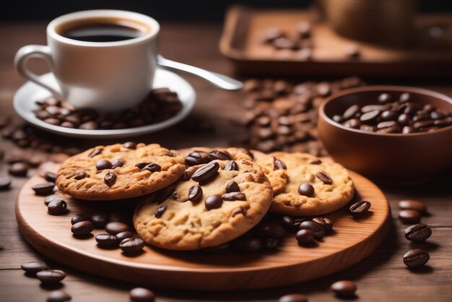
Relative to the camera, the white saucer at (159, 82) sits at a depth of 80.8 centimetres.
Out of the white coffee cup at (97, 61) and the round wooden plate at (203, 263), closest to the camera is the round wooden plate.
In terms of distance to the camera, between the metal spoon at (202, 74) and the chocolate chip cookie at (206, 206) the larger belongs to the metal spoon.
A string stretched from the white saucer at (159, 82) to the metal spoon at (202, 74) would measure 6.2 centimetres.
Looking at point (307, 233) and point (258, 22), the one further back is point (258, 22).
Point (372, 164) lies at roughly 66.4 centimetres from the camera.
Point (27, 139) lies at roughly 74.2 centimetres from the camera.
